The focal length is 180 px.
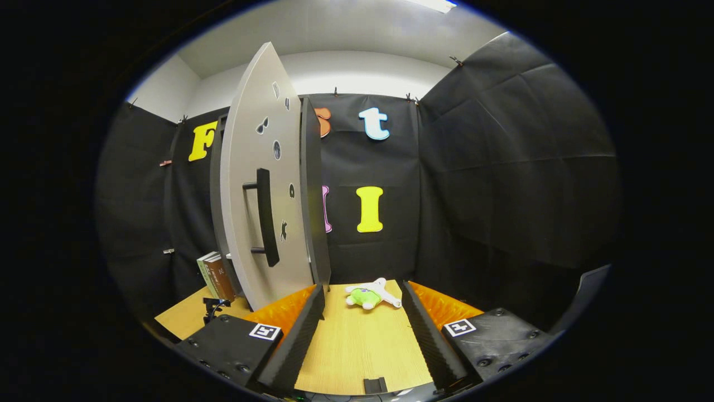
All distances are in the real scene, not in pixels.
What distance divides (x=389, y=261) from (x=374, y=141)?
2.831 ft

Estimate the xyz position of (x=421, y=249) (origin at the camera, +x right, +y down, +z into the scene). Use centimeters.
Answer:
(40.8, 31.9, 106.9)

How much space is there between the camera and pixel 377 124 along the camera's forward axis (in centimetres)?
102.2

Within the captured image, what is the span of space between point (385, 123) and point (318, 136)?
0.538 meters

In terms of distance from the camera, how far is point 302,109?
48.1cm

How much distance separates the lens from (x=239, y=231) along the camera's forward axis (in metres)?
0.173

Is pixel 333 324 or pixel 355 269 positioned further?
pixel 355 269

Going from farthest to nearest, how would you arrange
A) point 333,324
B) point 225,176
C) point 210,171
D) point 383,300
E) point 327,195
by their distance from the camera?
point 327,195
point 383,300
point 333,324
point 210,171
point 225,176

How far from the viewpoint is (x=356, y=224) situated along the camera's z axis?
1.046 metres

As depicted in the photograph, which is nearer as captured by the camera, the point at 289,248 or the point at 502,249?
the point at 289,248

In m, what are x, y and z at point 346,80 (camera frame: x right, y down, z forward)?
(-0.089, -1.049, 1.022)

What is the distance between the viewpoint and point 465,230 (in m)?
0.716

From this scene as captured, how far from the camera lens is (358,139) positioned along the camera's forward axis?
1.015m

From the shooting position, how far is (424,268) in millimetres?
1045

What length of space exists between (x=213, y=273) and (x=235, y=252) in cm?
70.2

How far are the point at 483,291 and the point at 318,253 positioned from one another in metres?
0.720

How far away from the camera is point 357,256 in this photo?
3.486 ft

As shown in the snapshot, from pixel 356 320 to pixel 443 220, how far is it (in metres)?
0.710

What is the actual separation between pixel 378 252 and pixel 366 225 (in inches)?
8.40

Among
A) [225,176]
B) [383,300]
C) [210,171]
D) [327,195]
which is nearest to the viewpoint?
[225,176]

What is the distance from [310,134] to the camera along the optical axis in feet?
1.837

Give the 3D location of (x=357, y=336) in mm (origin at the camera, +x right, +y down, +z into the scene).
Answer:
(-1, 523, 473)

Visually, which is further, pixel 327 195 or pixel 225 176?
pixel 327 195
